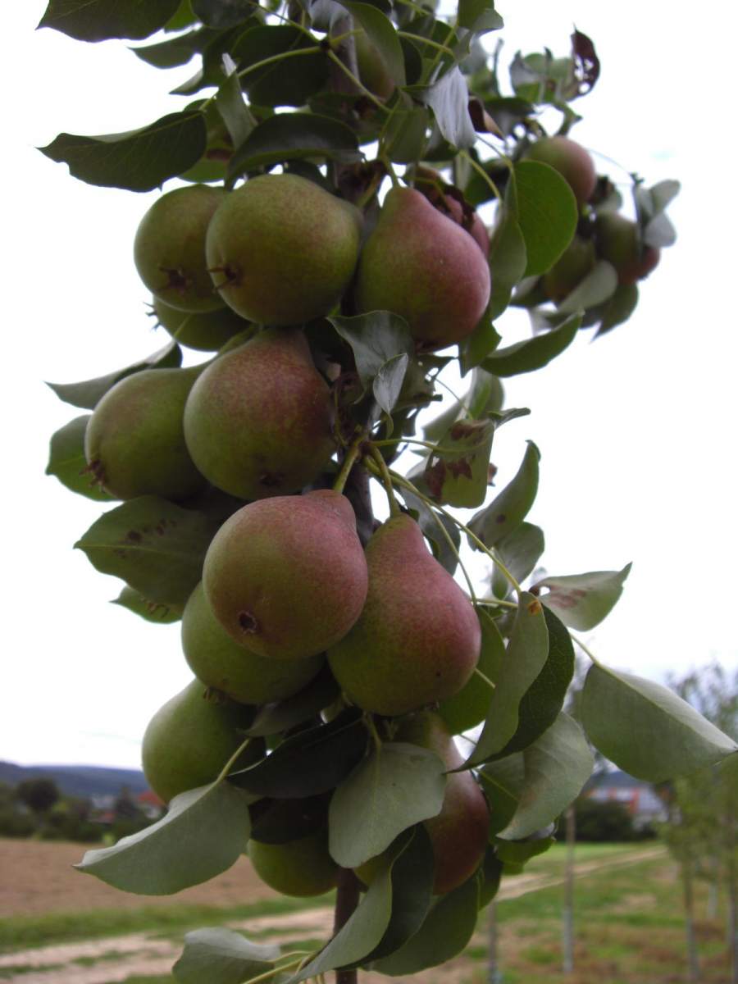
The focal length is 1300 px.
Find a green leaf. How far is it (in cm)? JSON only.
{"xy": [177, 843], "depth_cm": 56.1}
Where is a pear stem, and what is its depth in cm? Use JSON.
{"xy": [385, 481], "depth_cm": 61.5}
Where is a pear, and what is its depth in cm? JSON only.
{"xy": [407, 628], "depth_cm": 56.1}
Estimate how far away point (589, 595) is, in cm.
66.3
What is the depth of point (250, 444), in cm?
59.1
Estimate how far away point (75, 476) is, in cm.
73.3
